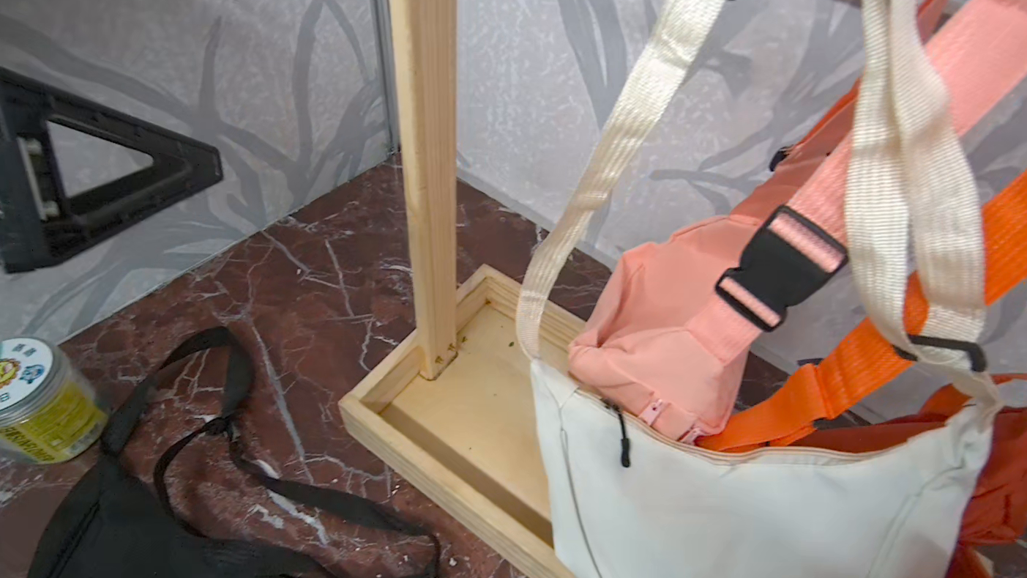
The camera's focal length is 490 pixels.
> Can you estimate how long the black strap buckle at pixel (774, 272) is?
Approximately 6.2 cm.
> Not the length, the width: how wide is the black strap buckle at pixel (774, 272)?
I'd say 4.2 cm.
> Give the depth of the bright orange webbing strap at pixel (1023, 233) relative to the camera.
About 21.2 cm.
